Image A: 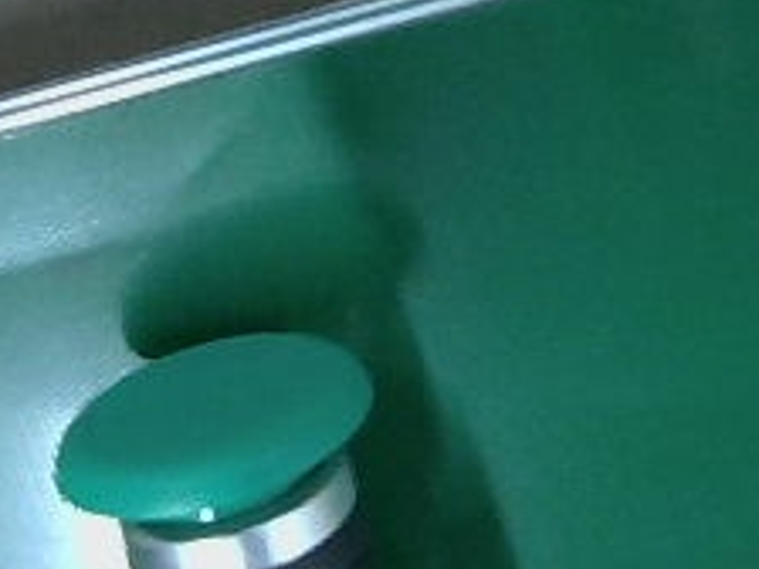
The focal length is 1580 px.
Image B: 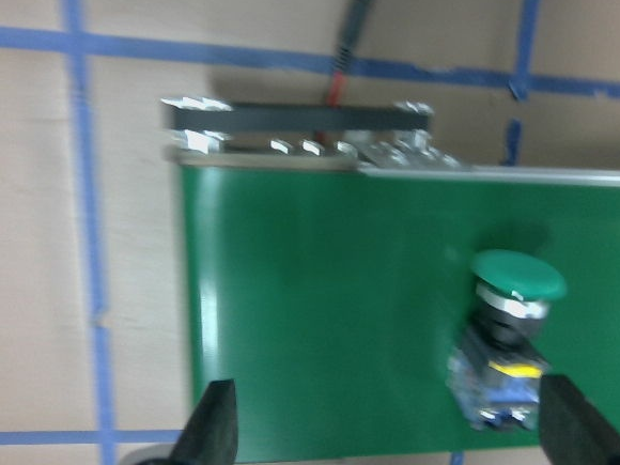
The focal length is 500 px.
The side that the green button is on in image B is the right.
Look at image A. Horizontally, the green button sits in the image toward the left.
